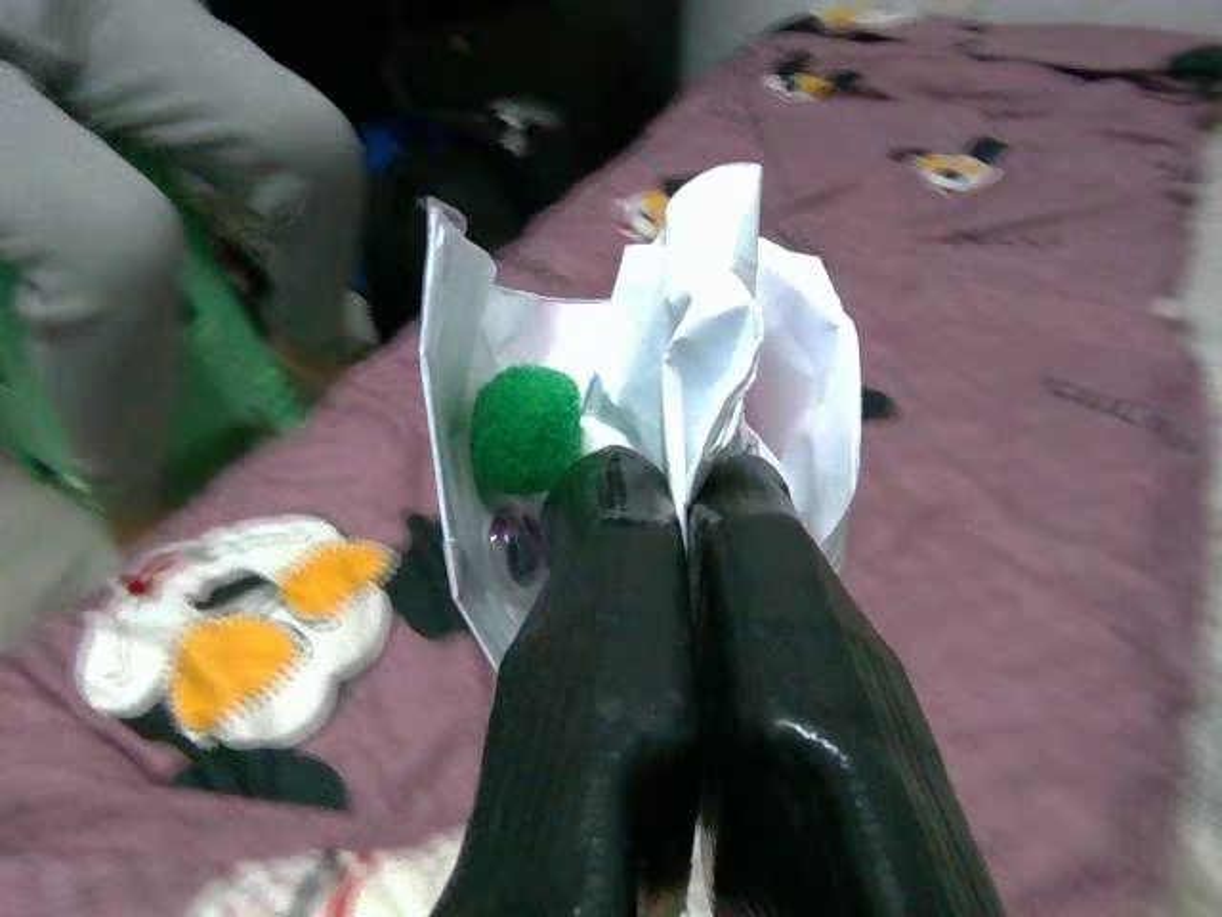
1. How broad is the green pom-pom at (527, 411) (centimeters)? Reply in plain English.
To fit around the green pom-pom at (527, 411), the fingers should spread 1.5 cm.
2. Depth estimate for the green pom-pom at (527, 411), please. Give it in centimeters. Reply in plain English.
The estimated depth of the green pom-pom at (527, 411) from the camera is 10.6 cm.
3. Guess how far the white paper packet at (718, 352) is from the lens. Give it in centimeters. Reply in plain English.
Measured from the camera, the white paper packet at (718, 352) is 8.7 cm away.
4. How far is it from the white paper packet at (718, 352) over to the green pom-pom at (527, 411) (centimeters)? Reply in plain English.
As the crow flies, the white paper packet at (718, 352) to the green pom-pom at (527, 411) is 3.1 cm.
